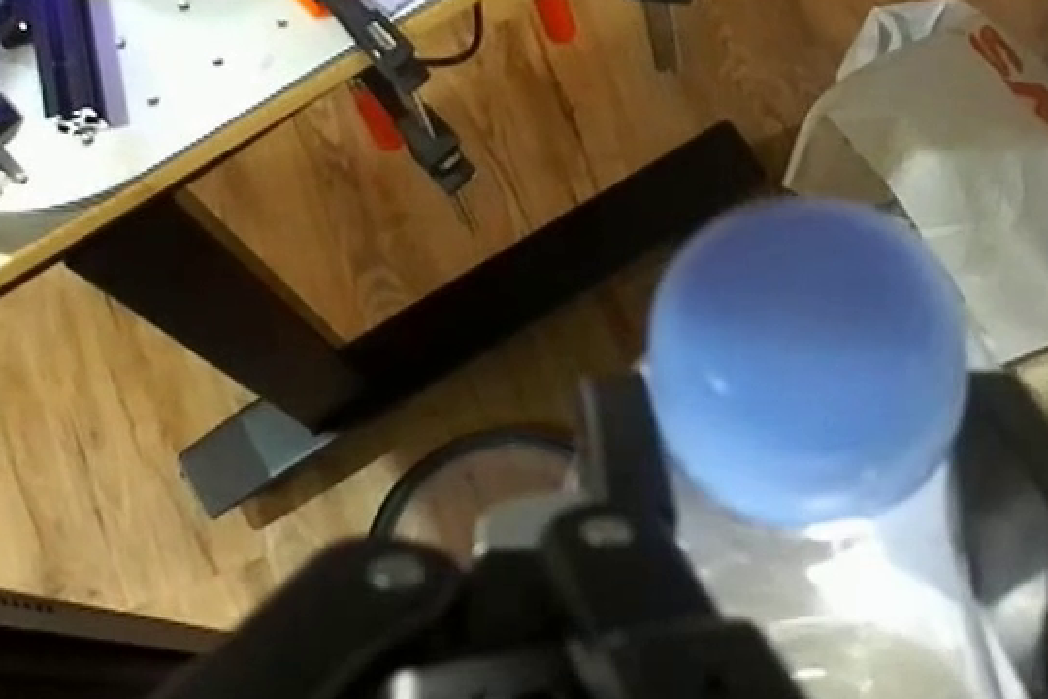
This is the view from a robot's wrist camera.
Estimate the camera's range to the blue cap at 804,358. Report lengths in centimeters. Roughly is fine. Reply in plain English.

The blue cap at 804,358 lies at roughly 14 centimeters from the camera.

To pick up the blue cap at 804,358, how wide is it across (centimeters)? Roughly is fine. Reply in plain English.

The estimated width of the blue cap at 804,358 is 3 centimeters.

